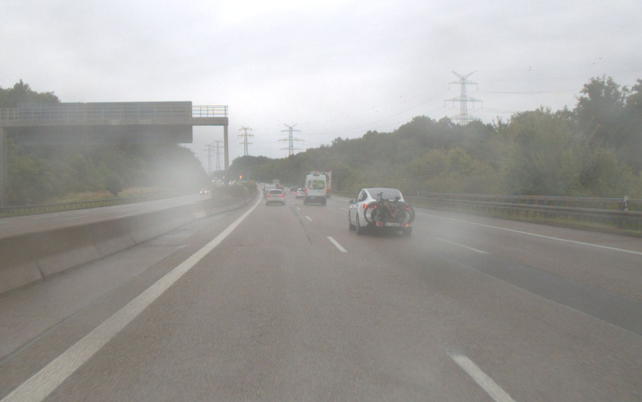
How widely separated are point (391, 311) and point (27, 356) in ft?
15.1

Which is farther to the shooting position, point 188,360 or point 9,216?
point 9,216

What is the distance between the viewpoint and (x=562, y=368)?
650 centimetres

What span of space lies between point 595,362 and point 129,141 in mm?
61557

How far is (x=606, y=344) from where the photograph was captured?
7633 millimetres

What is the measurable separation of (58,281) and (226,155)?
5158cm

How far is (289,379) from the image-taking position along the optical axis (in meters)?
6.07

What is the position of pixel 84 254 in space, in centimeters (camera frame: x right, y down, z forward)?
(-491, 105, 1521)

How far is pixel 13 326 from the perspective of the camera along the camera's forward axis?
8344mm

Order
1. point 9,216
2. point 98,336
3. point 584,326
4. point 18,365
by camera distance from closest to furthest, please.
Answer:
1. point 18,365
2. point 98,336
3. point 584,326
4. point 9,216

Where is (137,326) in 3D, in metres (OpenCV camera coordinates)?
(-2.07, 1.35, 8.32)

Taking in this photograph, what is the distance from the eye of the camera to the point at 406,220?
23489 mm

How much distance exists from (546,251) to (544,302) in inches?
358

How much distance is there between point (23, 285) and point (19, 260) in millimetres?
532

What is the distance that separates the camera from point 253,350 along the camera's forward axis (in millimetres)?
7270

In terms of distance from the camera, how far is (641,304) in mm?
10185

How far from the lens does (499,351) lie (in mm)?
7180

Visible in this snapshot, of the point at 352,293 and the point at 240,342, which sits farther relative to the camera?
the point at 352,293

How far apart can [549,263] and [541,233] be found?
10976 mm

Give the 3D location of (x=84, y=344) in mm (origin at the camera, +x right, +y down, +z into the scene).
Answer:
(-2362, 1367, 7339)

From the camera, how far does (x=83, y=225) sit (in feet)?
52.3

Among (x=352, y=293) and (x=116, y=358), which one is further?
(x=352, y=293)

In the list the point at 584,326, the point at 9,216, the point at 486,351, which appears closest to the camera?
the point at 486,351
